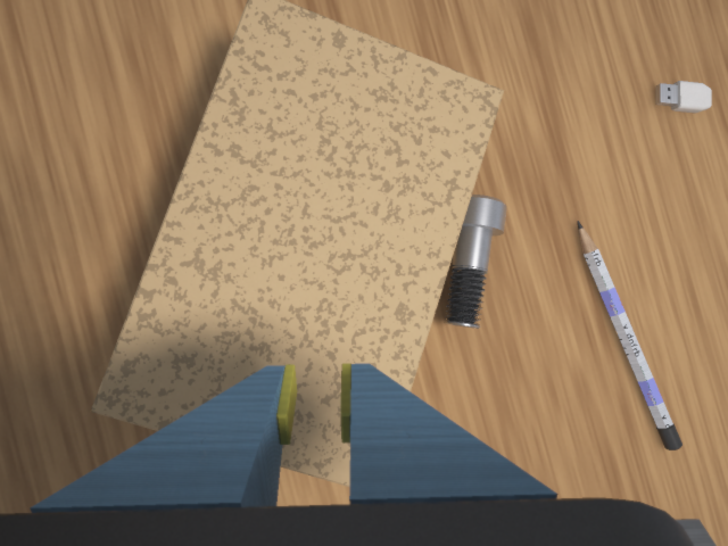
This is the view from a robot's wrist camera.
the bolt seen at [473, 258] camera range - 288 mm.
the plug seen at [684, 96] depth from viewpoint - 335 mm.
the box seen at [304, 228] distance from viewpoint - 221 mm.
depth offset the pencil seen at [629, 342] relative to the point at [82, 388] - 42 mm.
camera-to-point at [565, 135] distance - 330 mm.
